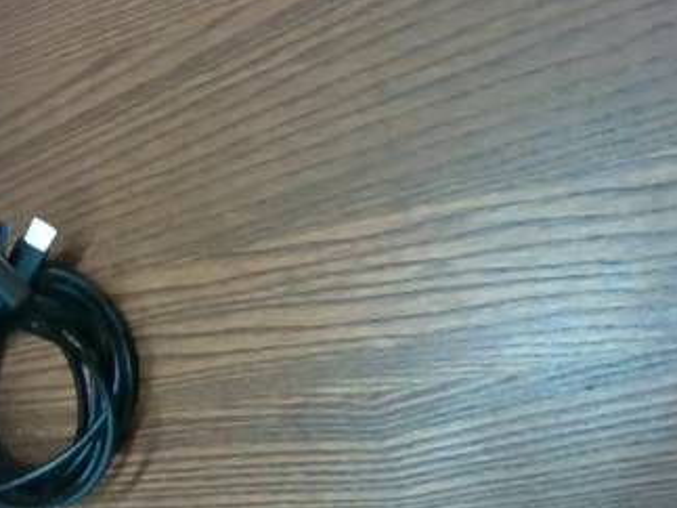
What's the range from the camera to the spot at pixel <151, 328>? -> Looking through the camera, the spot at pixel <151, 328> is about 32.3 centimetres away.
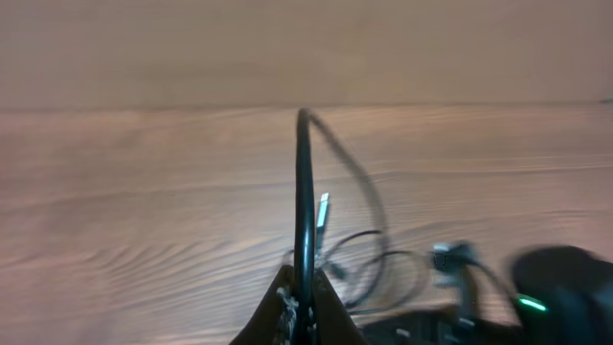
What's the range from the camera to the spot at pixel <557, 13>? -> Looking through the camera, the spot at pixel <557, 13> is about 49.9 centimetres away.
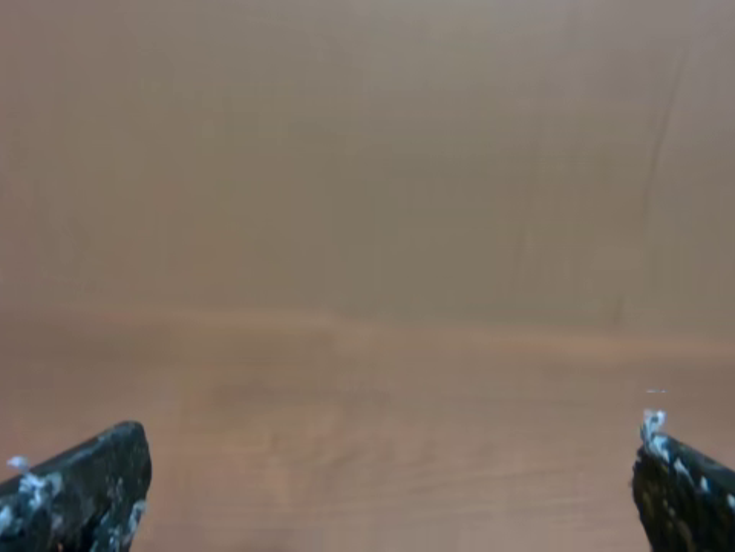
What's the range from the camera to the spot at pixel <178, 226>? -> Looking through the camera, the spot at pixel <178, 226> is about 62.7 centimetres away.
